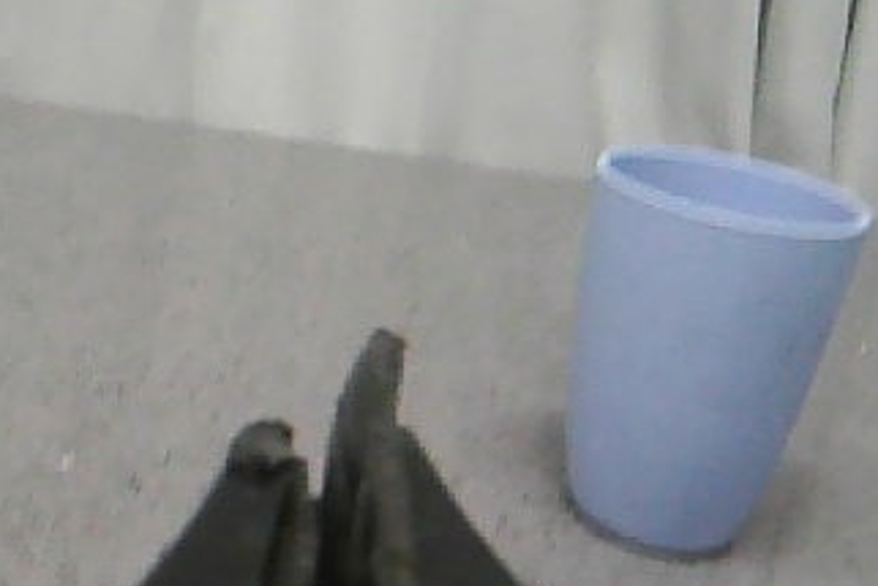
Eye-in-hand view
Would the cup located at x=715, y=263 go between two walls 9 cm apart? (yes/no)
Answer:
yes
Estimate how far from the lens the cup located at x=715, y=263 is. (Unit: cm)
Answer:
36.5 cm
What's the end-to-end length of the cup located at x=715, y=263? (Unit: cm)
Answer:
12.6 cm
